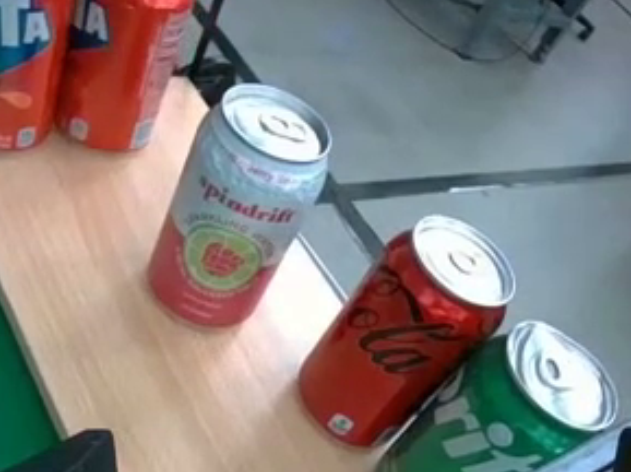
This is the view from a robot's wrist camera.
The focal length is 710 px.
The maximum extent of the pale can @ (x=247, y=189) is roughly 0.127 m.
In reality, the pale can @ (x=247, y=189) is 0.060 m wide.
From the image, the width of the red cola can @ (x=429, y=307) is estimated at 0.059 m.
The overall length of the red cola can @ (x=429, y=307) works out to 0.127 m.
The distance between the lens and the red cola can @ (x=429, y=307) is 0.311 m.
